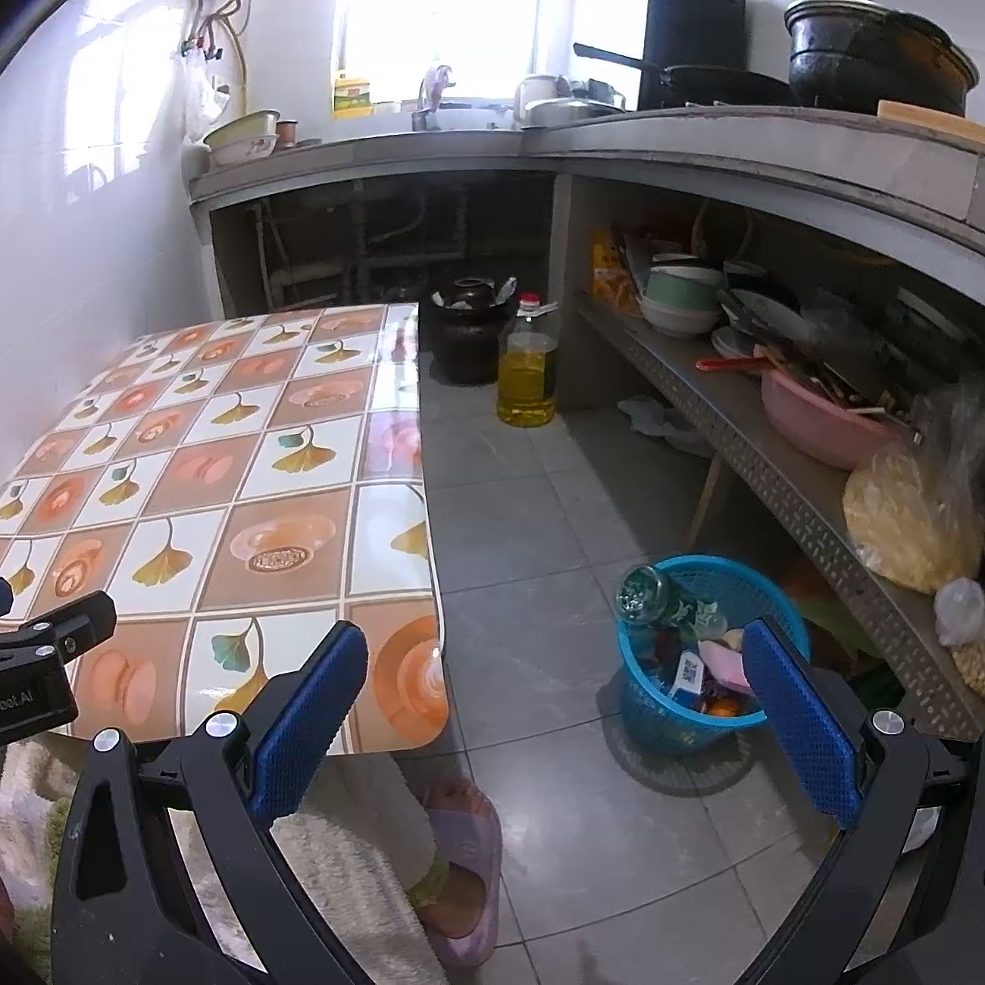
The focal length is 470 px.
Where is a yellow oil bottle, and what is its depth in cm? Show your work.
Location: (527, 372)
Opposite edges: (499, 359), (556, 361)
Size in pixels = sqrt((556 - 499)**2 + (361 - 359)**2) = 57 px
Physical size ~ 14.4 cm
Depth = focal length * physical size / size in pixels = 470 * 14.4 / 57 = 118.7 cm
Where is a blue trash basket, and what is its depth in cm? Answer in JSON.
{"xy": [664, 727], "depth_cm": 51.5}
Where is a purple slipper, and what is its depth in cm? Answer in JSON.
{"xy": [461, 856], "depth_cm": 41.1}
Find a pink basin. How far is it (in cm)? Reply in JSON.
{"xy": [817, 417], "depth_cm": 48.0}
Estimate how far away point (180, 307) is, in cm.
80.2
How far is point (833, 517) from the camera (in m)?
0.451
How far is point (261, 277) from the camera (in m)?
1.251
